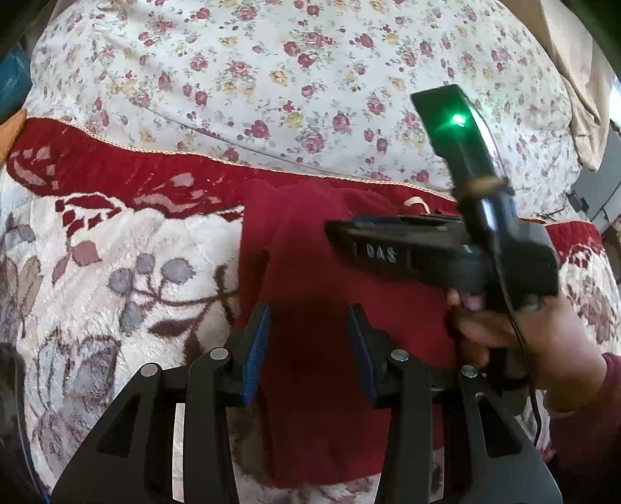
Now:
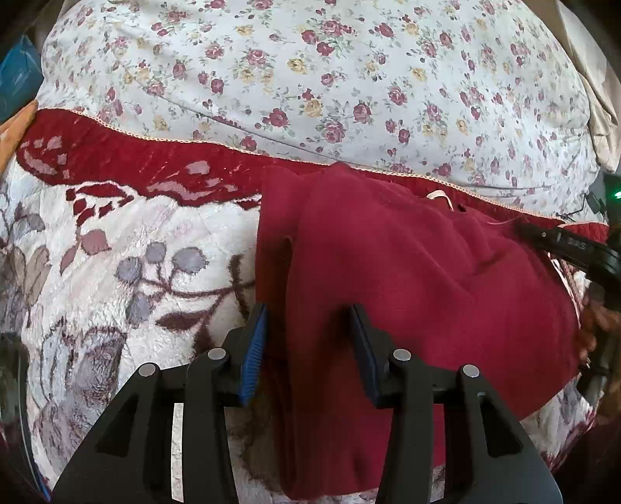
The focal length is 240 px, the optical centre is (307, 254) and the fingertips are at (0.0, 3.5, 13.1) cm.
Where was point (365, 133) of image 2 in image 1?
[344, 143]
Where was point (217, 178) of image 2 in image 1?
[201, 190]
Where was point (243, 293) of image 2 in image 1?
[228, 301]
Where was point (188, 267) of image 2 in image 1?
[176, 277]
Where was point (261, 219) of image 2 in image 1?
[243, 231]
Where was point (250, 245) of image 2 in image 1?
[233, 255]
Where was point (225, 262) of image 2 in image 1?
[210, 272]
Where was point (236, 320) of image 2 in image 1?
[223, 325]
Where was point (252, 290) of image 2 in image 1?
[236, 298]
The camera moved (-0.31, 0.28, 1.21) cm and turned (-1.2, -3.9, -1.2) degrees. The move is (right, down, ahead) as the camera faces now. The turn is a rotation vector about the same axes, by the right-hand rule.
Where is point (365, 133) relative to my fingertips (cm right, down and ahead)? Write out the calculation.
In image 1: (344, 143)
Lens distortion: too large to triangulate
Depth ≈ 28.8 cm
Right of the camera ≈ 7.9 cm
Down from the camera ≈ -16.3 cm
Offset = (right, down, depth) − fingertips = (7.9, -16.3, 28.8) − (0.0, 3.5, 13.1) = (7.9, -19.8, 15.7) cm
Between the fingers? no
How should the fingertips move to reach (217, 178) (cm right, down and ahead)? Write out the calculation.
In image 1: (201, 190)
Lens distortion: small
Without the rotation = (201, 190) rotated by (1.2, 3.9, 1.2) degrees = (221, 184)
Disparity in y = 184 − 178 = 6 px, too small to triangulate
Depth ≈ 23.6 cm
Right of the camera ≈ -9.7 cm
Down from the camera ≈ -8.1 cm
Offset = (right, down, depth) − fingertips = (-9.7, -8.1, 23.6) − (0.0, 3.5, 13.1) = (-9.7, -11.6, 10.5) cm
Between the fingers? no
